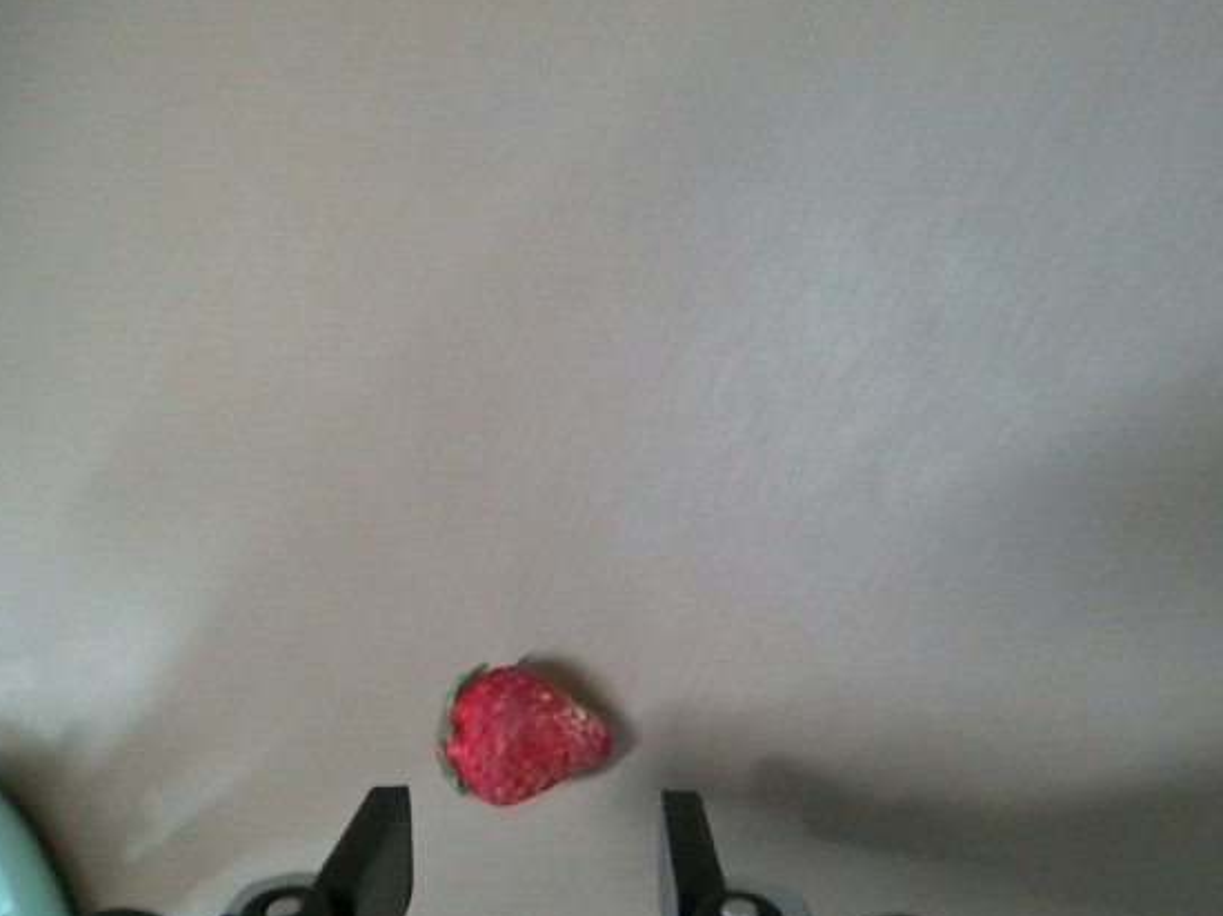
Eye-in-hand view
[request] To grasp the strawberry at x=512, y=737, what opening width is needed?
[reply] 3.2 cm
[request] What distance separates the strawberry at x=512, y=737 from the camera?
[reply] 18.8 cm
